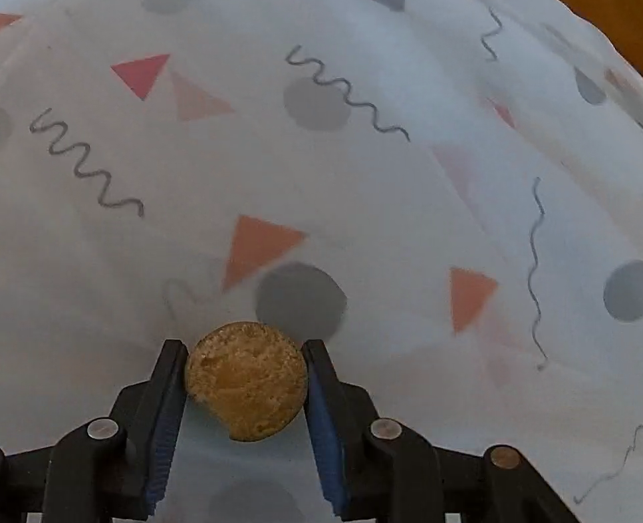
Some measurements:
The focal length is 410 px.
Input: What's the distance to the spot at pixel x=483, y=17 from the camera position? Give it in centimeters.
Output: 18.5cm, roughly.
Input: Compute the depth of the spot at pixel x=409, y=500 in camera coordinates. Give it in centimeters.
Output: Estimated at 6.5cm.
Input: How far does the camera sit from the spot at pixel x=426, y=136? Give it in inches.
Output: Roughly 7.2in from the viewpoint.
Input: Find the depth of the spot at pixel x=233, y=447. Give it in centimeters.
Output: Estimated at 11.9cm.
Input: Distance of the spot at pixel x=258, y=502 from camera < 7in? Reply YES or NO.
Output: YES
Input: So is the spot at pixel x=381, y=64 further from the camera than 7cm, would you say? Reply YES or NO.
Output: YES
